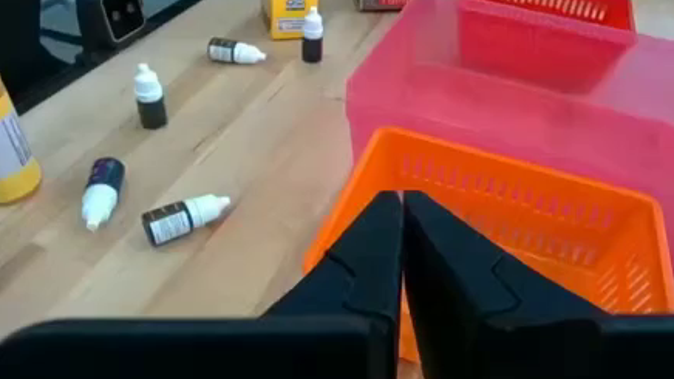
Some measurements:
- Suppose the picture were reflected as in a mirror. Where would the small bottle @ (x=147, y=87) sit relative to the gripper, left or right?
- right
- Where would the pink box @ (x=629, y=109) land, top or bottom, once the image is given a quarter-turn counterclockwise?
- top
